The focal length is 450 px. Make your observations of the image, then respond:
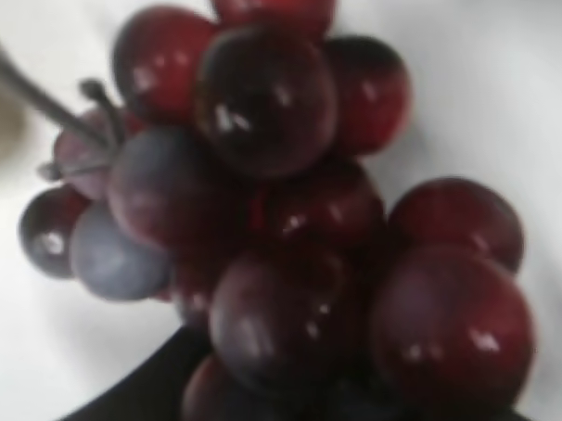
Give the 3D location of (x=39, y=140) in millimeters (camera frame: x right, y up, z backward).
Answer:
(-76, 22, -145)

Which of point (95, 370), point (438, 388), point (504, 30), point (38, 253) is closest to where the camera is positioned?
point (438, 388)

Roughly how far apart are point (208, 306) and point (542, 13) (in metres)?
0.136

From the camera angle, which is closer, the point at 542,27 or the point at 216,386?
the point at 216,386

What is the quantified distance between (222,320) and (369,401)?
3.0 centimetres

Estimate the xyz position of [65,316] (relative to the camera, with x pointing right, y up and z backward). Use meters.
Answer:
(-0.075, -0.037, -0.162)

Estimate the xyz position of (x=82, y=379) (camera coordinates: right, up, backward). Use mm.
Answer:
(-72, -61, -169)

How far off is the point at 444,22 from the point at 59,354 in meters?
0.172

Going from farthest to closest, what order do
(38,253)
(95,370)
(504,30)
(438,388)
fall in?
(95,370) → (504,30) → (38,253) → (438,388)

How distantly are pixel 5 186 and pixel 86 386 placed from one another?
7.7 cm

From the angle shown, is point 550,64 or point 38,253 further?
point 550,64

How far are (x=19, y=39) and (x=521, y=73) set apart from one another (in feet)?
0.509

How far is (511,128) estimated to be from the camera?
15.1cm

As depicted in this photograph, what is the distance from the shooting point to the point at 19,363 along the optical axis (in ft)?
0.546

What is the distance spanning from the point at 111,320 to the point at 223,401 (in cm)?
9.8

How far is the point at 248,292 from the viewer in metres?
0.076

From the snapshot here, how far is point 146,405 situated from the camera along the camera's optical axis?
70 millimetres

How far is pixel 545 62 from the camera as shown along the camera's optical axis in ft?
0.480

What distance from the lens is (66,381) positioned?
0.169m

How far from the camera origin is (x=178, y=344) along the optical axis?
3.52 inches

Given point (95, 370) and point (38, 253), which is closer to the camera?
point (38, 253)

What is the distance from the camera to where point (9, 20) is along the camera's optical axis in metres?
0.134

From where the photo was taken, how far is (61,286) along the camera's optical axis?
0.523ft
